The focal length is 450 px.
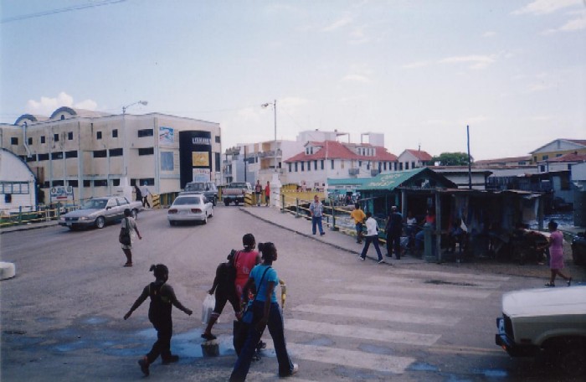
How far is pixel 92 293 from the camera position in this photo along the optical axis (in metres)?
10.9

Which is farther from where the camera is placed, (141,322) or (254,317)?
(141,322)

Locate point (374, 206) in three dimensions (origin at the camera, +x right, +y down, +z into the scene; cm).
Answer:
(371, 70, 2048)

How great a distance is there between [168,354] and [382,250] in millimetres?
11621

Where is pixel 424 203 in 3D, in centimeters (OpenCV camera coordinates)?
(548, 54, 1870)

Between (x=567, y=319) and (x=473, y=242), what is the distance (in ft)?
36.0

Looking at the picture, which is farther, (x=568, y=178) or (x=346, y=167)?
(x=346, y=167)

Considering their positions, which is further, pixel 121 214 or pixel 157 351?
pixel 121 214

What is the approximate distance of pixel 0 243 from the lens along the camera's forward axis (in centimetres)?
1936

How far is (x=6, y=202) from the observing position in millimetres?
36906

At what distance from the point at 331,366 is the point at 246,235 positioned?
7.17 ft

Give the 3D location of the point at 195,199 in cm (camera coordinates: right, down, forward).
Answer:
(-496, 45, 2289)

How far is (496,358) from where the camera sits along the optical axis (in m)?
6.48

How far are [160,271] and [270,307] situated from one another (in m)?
1.78

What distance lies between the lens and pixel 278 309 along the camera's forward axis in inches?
225

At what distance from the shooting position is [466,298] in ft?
32.5

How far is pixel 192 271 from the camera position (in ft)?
42.7

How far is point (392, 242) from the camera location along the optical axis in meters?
15.4

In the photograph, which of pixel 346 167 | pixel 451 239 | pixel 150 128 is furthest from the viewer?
pixel 346 167

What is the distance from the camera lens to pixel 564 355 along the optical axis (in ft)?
18.0

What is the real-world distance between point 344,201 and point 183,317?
37954 mm

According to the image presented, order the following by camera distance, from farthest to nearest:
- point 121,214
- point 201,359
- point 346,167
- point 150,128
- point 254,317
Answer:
point 346,167
point 150,128
point 121,214
point 201,359
point 254,317

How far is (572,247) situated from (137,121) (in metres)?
49.6
